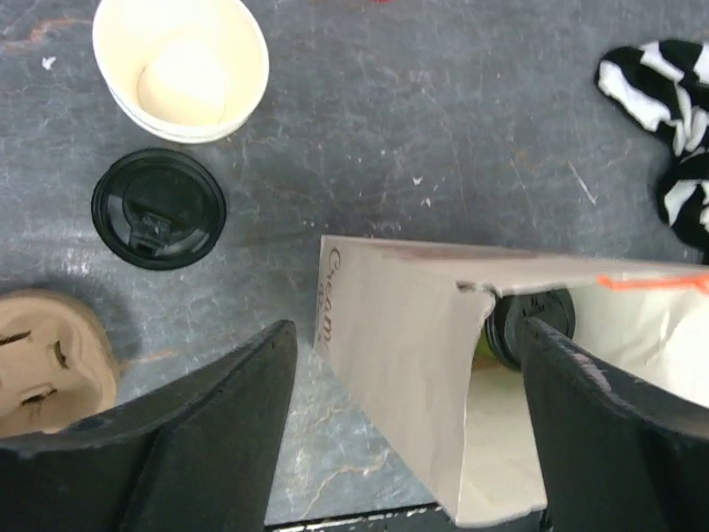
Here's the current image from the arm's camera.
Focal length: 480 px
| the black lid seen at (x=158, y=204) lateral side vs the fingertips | left |
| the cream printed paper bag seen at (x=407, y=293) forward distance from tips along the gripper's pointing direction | 8.6 centimetres |
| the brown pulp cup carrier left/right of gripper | left |
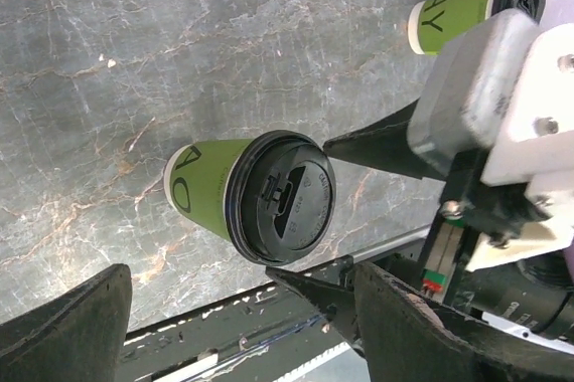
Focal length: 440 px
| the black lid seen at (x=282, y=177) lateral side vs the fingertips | right |
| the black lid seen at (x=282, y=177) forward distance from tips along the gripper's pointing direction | 10.9 centimetres |
